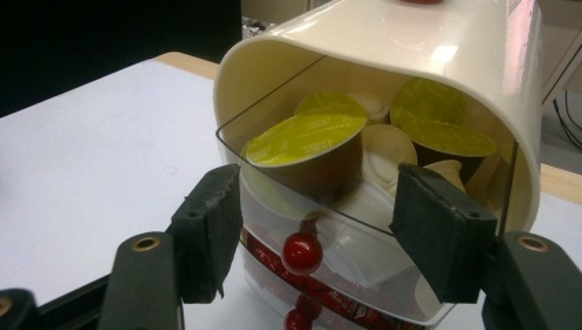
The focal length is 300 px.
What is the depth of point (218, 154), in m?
0.377
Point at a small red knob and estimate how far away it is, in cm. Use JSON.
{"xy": [302, 252], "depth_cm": 9.6}
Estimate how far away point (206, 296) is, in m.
0.074
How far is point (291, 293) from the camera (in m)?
0.180
